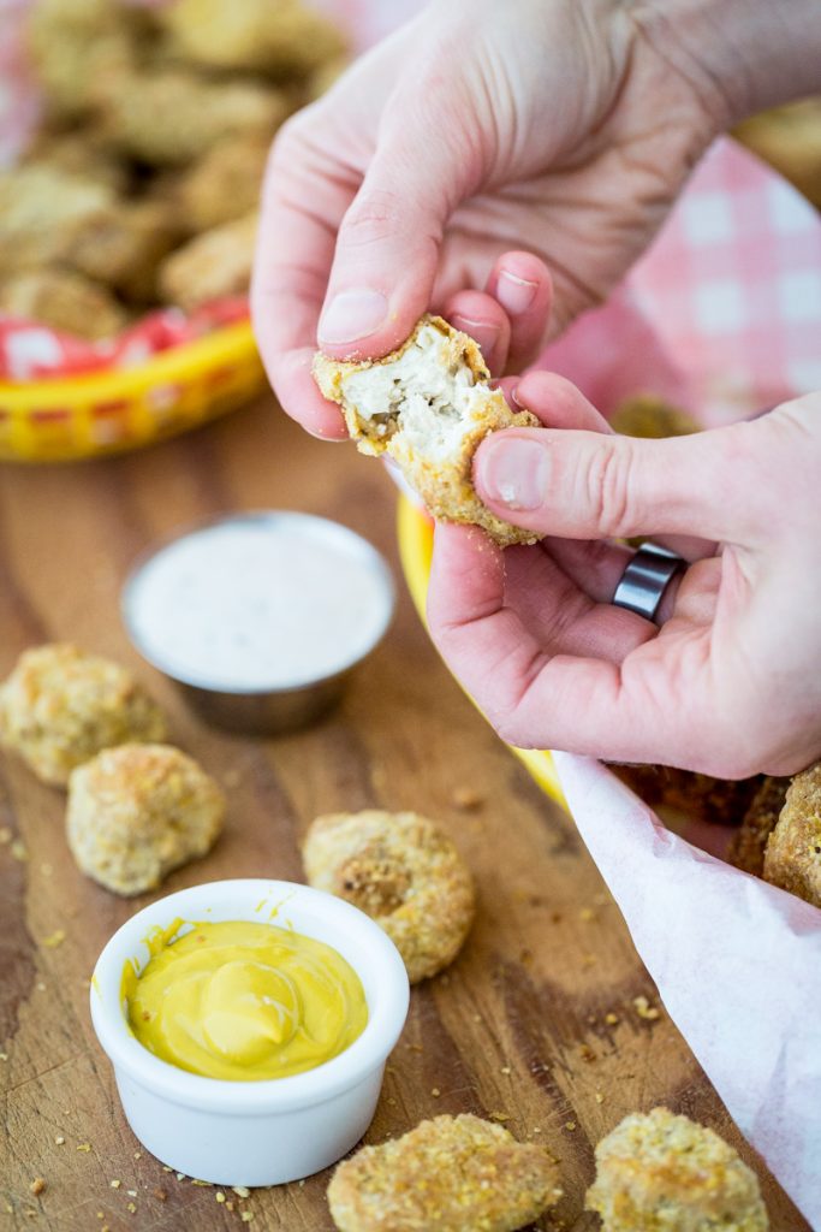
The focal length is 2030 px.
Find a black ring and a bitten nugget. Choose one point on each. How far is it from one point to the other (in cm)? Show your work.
Black ring: at (648, 579), depth ≈ 45.5 cm
Bitten nugget: at (427, 416), depth ≈ 43.0 cm
Difference in the image plane ≈ 6.0 cm
Depth difference = 45.5 - 43.0 = 2.5 cm
Total distance = sqrt(difference in the image plane^2 + depth difference^2) = sqrt(6.0^2 + 2.5^2) = 6.5 cm
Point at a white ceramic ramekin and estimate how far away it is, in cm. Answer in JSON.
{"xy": [266, 1107], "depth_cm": 39.3}
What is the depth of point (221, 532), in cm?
57.5
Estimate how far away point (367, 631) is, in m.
0.542
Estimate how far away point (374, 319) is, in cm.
43.1
